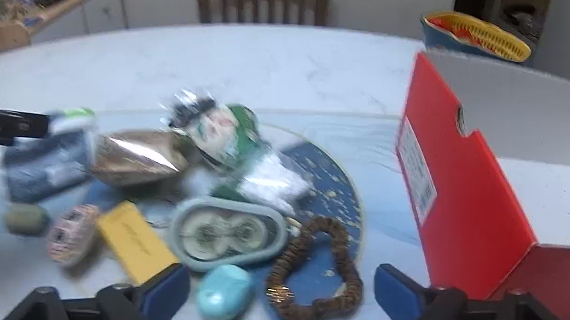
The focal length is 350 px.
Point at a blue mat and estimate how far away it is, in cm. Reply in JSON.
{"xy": [330, 168], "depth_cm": 32.0}
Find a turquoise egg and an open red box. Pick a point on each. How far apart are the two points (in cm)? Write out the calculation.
Turquoise egg: at (224, 292), depth ≈ 20.2 cm
Open red box: at (527, 168), depth ≈ 32.8 cm
Gap in the image plane ≈ 32.2 cm
Depth gap = 32.8 - 20.2 = 12.6 cm
Total distance = √(gap in the image plane² + depth gap²) = √(32.2² + 12.6²) = 34.6 cm
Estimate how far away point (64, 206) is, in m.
0.27
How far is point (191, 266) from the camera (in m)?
0.22
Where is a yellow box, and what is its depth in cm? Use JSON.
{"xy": [135, 238], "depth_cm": 21.5}
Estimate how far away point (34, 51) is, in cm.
58.0
